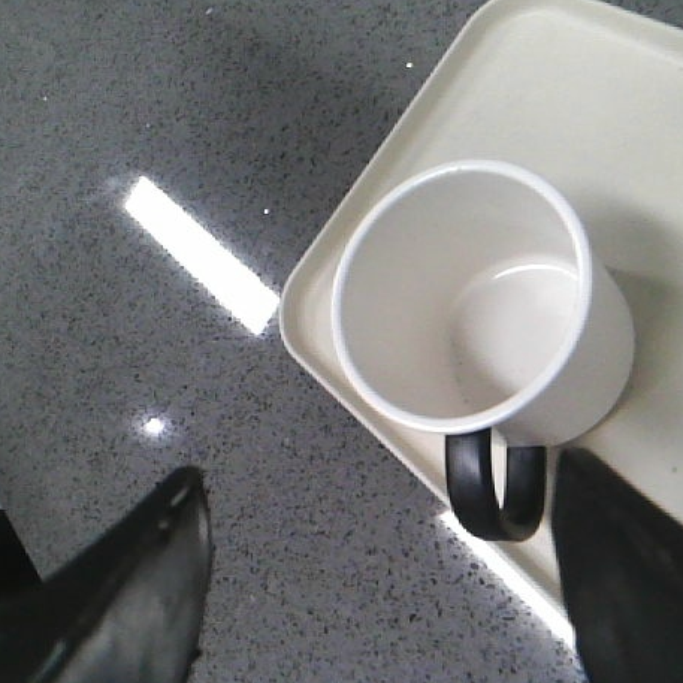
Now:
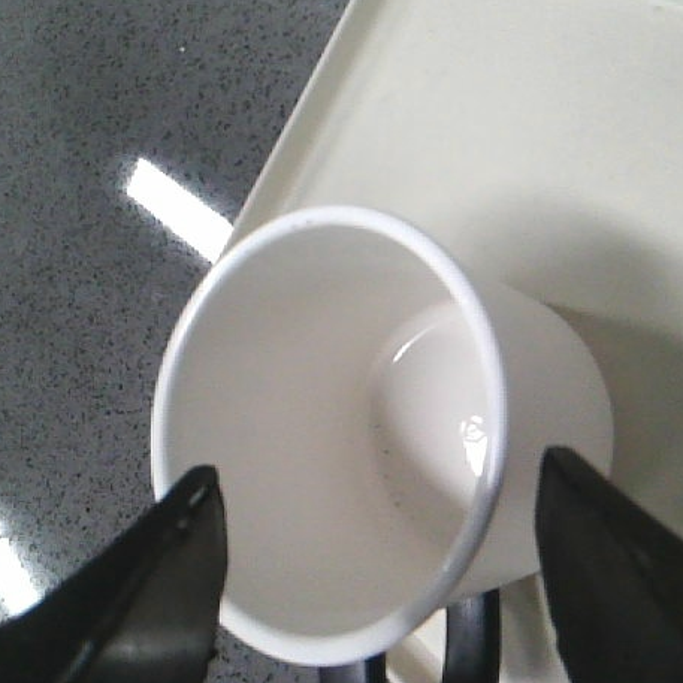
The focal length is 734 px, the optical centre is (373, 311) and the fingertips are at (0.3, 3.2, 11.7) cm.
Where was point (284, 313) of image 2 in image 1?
[417, 239]
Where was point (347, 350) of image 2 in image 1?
[444, 281]
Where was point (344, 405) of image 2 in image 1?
[435, 323]
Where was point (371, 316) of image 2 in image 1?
[465, 258]
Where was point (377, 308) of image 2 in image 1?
[470, 253]
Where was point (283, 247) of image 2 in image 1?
[434, 187]
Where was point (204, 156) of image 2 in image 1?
[315, 145]
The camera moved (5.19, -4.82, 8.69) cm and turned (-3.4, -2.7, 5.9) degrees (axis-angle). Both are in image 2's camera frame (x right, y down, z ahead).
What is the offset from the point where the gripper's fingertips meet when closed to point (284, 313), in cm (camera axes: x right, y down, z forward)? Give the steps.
Same point in image 1: (417, 239)
Lens distortion: small
Corrected for the turn = (417, 239) rotated by (3.4, 2.7, -5.9) degrees = (442, 188)
Disparity in x = 442 - 284 = 158 px
Pixels from centre = 442 - 373 = 69 px
Depth = (focal length * move right - pixels from centre * move ahead) / disparity = (734 * 5.19 - 69 * 8.69) / 158 = (3809.46 - 599.61) / 158 = 3209.85 / 158 = 20.3 cm
Right of the camera = (x - centre x) * depth / focal length = (284 - 373) * 20.3 / 734 = -2.5 cm
Down from the camera = (y - centre y) * depth / focal length = (313 - 311) * 20.3 / 734 = 0.1 cm
From the fingertips = (right, down, depth) - fingertips = (-2.5, 0.1, 20.3) - (0.3, 3.2, 11.7) = (-2.8, -3.1, 8.6) cm
Would closing now pinch that exact spot? no
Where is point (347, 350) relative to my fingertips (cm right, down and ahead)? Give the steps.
Same point in image 1: (444, 281)
Lens distortion: small
Corrected for the turn = (444, 281) rotated by (3.4, 2.7, -5.9) degrees = (474, 228)
Disparity in x = 474 - 347 = 127 px
Pixels from centre = 474 - 373 = 101 px
Depth = (focal length * move right - pixels from centre * move ahead) / disparity = (734 * 5.19 - 101 * 8.69) / 127 = (3809.46 - 877.69) / 127 = 2931.77 / 127 = 23.1 cm
Right of the camera = (x - centre x) * depth / focal length = (347 - 373) * 23.1 / 734 = -0.8 cm
Down from the camera = (y - centre y) * depth / focal length = (350 - 311) * 23.1 / 734 = 1.2 cm
From the fingertips = (right, down, depth) - fingertips = (-0.8, 1.2, 23.1) - (0.3, 3.2, 11.7) = (-1.1, -2.0, 11.4) cm
Would closing now pinch that exact spot? no
